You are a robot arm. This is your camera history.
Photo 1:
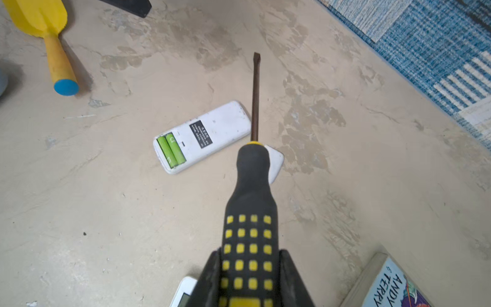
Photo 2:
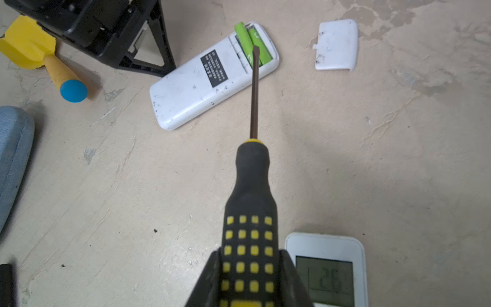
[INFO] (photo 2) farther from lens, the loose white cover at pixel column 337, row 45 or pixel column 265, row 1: Pixel column 265, row 1
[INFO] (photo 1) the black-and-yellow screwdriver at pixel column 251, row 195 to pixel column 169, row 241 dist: 212 mm
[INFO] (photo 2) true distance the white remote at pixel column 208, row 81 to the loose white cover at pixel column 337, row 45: 124 mm
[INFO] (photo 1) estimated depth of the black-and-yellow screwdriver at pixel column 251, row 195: 88 mm
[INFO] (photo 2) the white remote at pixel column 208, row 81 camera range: 202 mm
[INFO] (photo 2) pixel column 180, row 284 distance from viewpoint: 186 mm
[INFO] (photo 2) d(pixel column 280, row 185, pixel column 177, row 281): 119 mm
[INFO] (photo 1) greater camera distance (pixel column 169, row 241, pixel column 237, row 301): Pixel column 169, row 241
